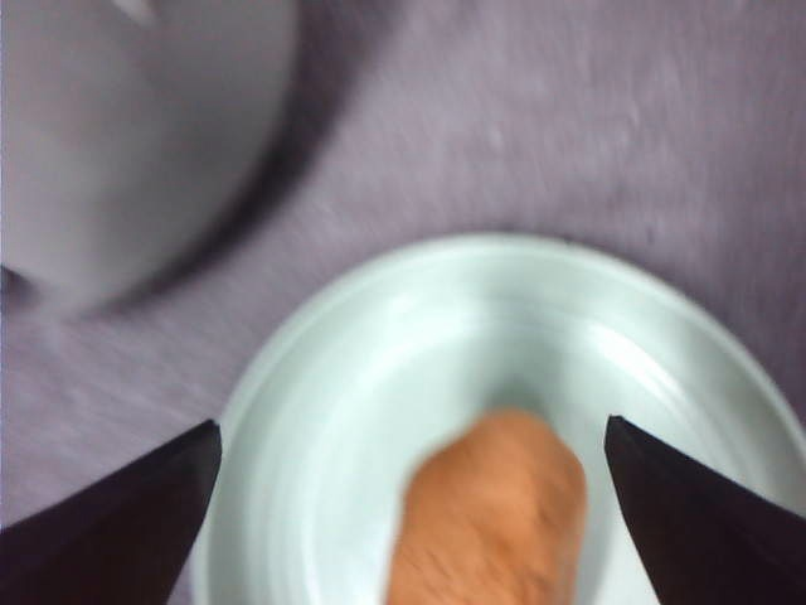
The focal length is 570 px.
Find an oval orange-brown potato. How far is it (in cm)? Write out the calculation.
Position in the image: (494, 513)
Edges: (404, 506), (584, 506)
Size in pixels = 584 - 404 = 180 px
Actual size ~ 4.9 cm
Depth = focal length * actual size / size in pixels = 570 * 4.9 / 180 = 15.5 cm
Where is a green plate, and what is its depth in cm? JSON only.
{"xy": [443, 330], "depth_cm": 21.5}
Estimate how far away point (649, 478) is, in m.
0.101
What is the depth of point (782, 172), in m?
0.205
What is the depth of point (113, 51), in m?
0.166
